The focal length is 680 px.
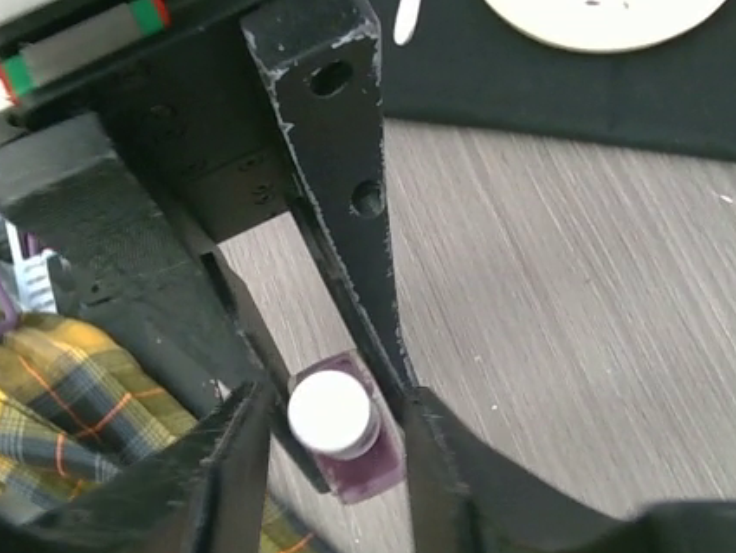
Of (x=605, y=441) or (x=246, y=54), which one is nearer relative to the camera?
(x=246, y=54)

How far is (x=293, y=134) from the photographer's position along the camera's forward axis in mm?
123

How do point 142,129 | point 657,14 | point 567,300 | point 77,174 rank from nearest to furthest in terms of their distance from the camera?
1. point 77,174
2. point 142,129
3. point 567,300
4. point 657,14

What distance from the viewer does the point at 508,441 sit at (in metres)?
0.436

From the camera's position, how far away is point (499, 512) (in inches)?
2.94

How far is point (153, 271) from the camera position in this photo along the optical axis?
134 mm

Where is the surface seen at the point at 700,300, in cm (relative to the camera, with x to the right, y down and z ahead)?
(21.8, 1.6, 44.9)

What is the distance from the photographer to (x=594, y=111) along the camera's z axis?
1.596ft

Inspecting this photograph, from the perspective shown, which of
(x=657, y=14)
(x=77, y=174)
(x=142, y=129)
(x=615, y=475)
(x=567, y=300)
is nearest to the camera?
(x=77, y=174)

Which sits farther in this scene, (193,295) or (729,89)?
(729,89)

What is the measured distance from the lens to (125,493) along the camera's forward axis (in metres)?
0.080

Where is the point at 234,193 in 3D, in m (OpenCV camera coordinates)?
(-0.034, -0.021, 0.172)

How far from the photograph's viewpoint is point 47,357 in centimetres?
41.8

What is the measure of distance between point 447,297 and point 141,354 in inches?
8.70

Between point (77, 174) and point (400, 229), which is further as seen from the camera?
point (400, 229)

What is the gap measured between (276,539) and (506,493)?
1.119 ft

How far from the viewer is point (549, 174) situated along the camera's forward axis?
19.14 inches

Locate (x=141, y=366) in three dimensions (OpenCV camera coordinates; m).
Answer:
(-0.162, 0.064, 0.476)

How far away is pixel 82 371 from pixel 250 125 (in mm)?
327

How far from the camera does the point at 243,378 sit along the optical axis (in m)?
0.156

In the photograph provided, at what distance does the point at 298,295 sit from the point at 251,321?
31.9cm

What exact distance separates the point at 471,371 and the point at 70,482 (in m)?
0.262

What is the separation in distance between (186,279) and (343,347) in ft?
1.088
